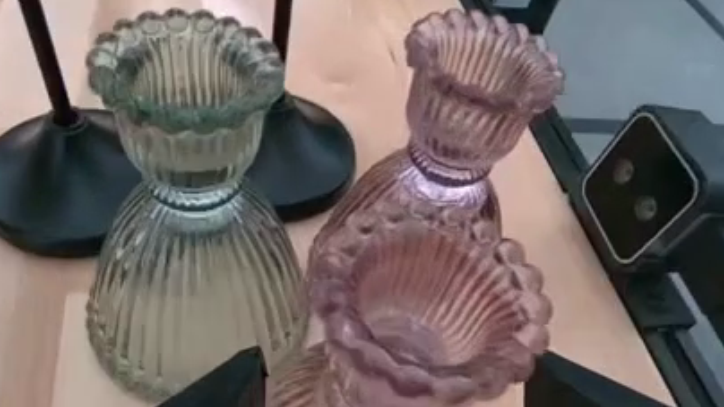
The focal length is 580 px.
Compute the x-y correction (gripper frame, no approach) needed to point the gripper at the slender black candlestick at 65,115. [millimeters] 103 mm to the left, then 41 mm up
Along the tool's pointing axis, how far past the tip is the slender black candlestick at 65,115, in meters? 0.099 m
